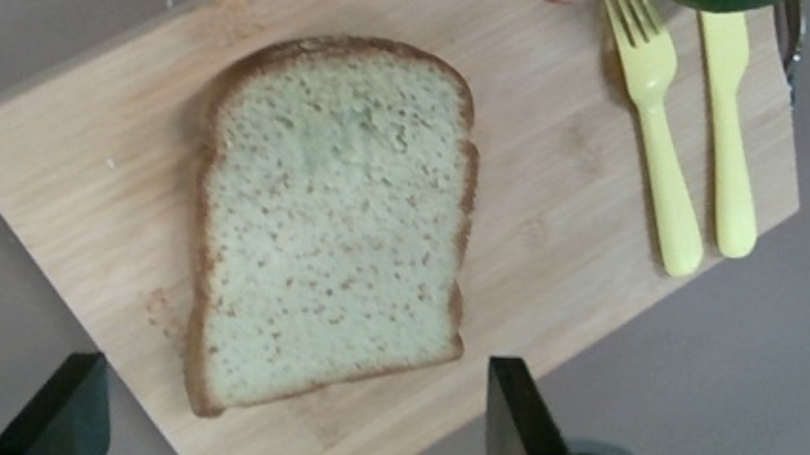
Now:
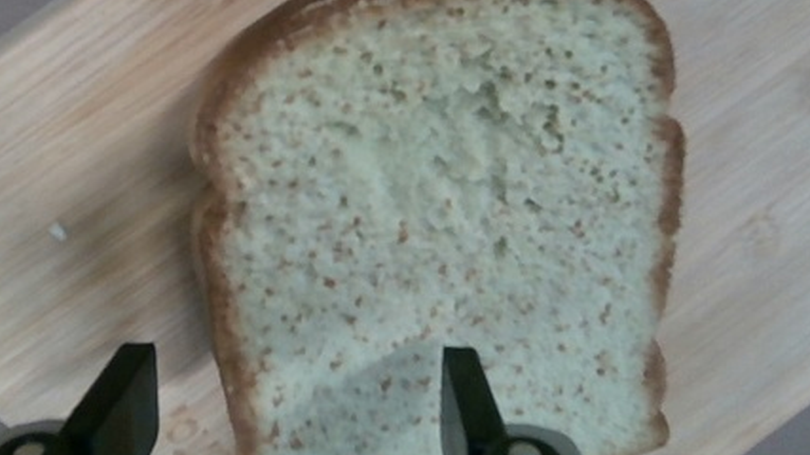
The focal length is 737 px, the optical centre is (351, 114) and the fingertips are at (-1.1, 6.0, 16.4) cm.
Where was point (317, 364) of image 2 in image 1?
[251, 261]
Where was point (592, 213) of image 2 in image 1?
[421, 192]
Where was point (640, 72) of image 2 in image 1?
[453, 114]
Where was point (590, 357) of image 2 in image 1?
[415, 286]
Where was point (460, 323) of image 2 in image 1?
[337, 249]
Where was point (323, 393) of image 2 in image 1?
[252, 281]
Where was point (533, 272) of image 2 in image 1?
[383, 223]
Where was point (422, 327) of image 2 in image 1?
[314, 247]
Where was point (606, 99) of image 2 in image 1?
[433, 126]
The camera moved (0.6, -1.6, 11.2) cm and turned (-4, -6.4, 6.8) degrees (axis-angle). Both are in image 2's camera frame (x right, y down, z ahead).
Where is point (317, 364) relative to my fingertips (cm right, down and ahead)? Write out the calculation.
In image 1: (251, 261)
Lens distortion: small
Corrected for the turn = (251, 261) rotated by (4, 6.4, -6.8) degrees = (349, 213)
Shift in y = 213 - 364 = -151 px
Pixels from centre = 213 - 114 = 99 px
Depth = (focal length · move down - pixels from centre · move ahead) / shift = (737 · (-1.6) - 99 · 11.2) / (-151) = (-1179.2 - 1108.8) / (-151) = -2288 / (-151) = 15.2 cm
Right of the camera = (x - centre x) · depth / focal length = (317 - 351) · 15.2 / 737 = -0.7 cm
Down from the camera = (y - centre y) · depth / focal length = (364 - 114) · 15.2 / 737 = 5.2 cm
From the fingertips = (right, down, depth) - fingertips = (-0.7, 5.2, 15.2) - (-1.1, 6.0, 16.4) = (0.4, -0.8, -1.2) cm
Between the fingers? yes
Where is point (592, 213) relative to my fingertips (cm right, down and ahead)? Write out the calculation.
In image 1: (421, 192)
Lens distortion: small
Corrected for the turn = (421, 192) rotated by (4, 6.4, -6.8) degrees = (510, 127)
Shift in y = 127 - 213 = -86 px
Pixels from centre = 127 - 114 = 13 px
Depth = (focal length · move down - pixels from centre · move ahead) / shift = (737 · (-1.6) - 13 · 11.2) / (-86) = (-1179.2 - 145.6) / (-86) = -1324.8 / (-86) = 15.4 cm
Right of the camera = (x - centre x) · depth / focal length = (592 - 351) · 15.4 / 737 = 5.0 cm
Down from the camera = (y - centre y) · depth / focal length = (213 - 114) · 15.4 / 737 = 2.1 cm
From the fingertips = (right, down, depth) - fingertips = (5.0, 2.1, 15.4) - (-1.1, 6.0, 16.4) = (6.1, -3.9, -1.0) cm
Between the fingers? no
